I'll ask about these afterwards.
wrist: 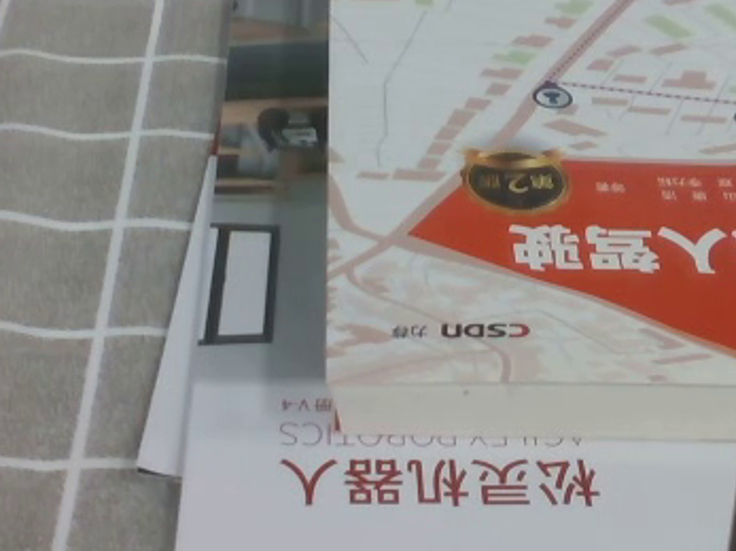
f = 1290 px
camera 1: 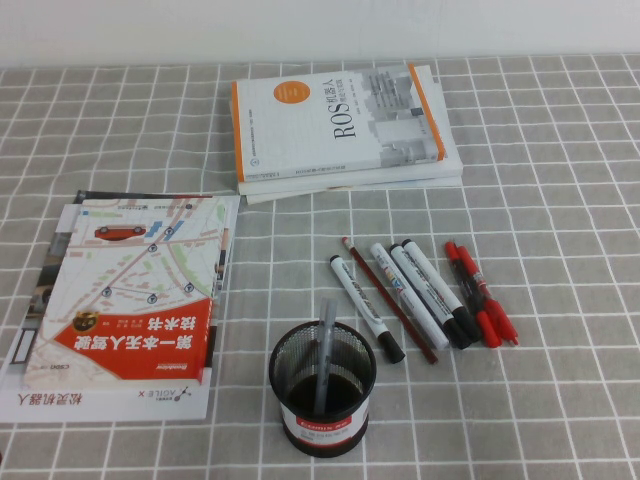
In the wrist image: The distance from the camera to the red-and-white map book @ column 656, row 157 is 32.6 cm.
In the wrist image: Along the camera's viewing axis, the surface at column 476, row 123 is 33.9 cm out.
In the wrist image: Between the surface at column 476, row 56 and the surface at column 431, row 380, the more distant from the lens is the surface at column 476, row 56.
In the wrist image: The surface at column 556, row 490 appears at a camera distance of 27.3 cm.
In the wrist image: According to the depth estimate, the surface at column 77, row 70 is 40.4 cm from the camera.
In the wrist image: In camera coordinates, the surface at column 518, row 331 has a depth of 27.7 cm.
